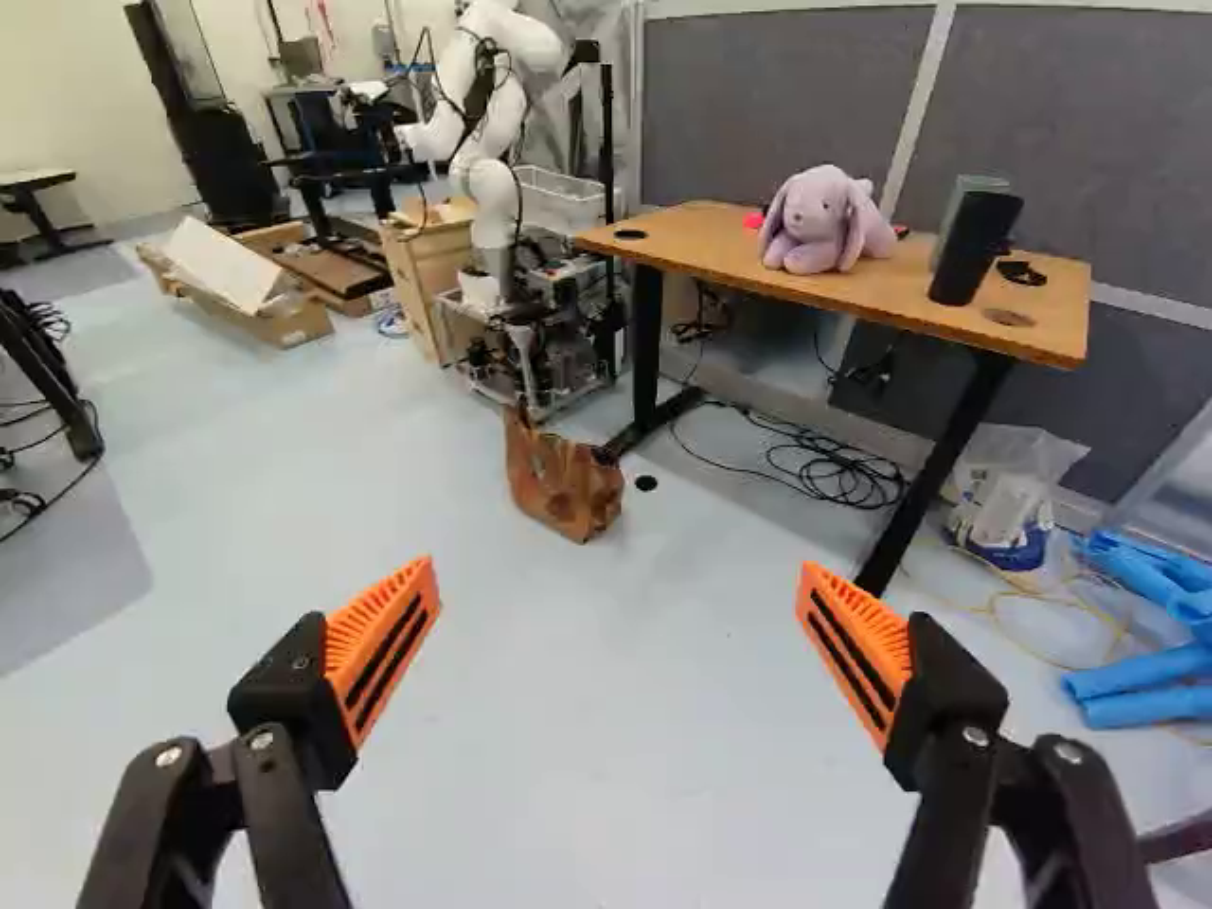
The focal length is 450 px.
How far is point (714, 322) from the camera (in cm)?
143.2
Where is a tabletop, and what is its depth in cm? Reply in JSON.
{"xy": [707, 243], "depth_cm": 108.8}
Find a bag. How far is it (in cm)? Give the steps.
Position in the image: (567, 491)
Endpoints: (504, 447), (616, 517)
Span in pixels = √((616 - 504)² + (517 - 447)²) = 132 px
Actual span ≈ 37.3 cm
Depth = focal length · actual span / span in pixels = 450 · 37.3 / 132 = 127.2 cm
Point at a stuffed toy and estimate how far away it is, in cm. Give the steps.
Position in the image: (819, 211)
Endpoints: (800, 173), (837, 271)
Span in pixels = √((837 - 800)² + (271 - 173)²) = 105 px
Actual span ≈ 19.4 cm
Depth = focal length · actual span / span in pixels = 450 · 19.4 / 105 = 83.1 cm
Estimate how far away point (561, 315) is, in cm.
151.6
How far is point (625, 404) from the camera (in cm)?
182.3
